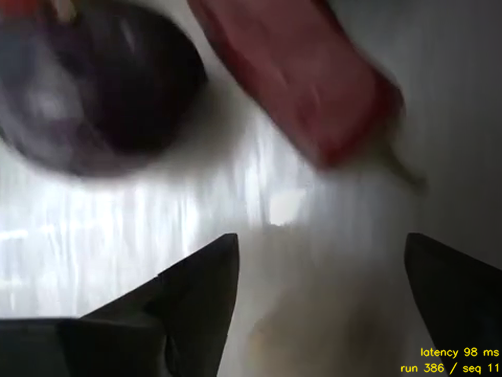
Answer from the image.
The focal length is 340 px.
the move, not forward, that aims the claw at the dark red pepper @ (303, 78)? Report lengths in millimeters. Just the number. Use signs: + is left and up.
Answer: (6, 53)
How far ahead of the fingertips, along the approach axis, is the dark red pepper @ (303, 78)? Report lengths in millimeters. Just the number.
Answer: 8
